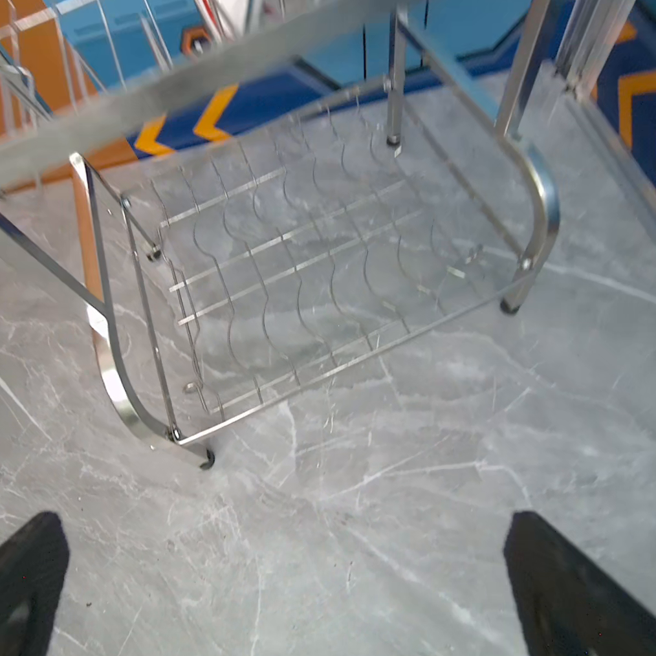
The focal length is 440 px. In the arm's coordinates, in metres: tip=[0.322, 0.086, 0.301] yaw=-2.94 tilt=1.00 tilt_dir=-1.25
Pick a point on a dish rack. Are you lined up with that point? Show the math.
Dish rack: pixel (283, 250)
Going straight down, the gripper lands at: (359, 552)
Offset right in the picture ~ -0.066 m
Offset up in the picture ~ 0.271 m
Picture right, in the arm's axes = (cos(yaw), sin(yaw)) = (cos(-2.94), sin(-2.94)) = (-0.980, -0.200)
Picture up, in the arm's axes = (-sin(yaw), cos(yaw)) = (0.200, -0.980)
Move = offset right * picture right + offset up * picture up = -0.066 * (-0.980, -0.200) + 0.271 * (0.200, -0.980) = (0.119, -0.252) m
Goal = tip + move = (0.322, 0.086) + (0.119, -0.252) = (0.441, -0.166) m
Distance to move = sqrt(0.119**2 + (-0.252)**2) = 0.279 m
Lined up (within 0.02 m)? 0.279 >= 0.02, so no
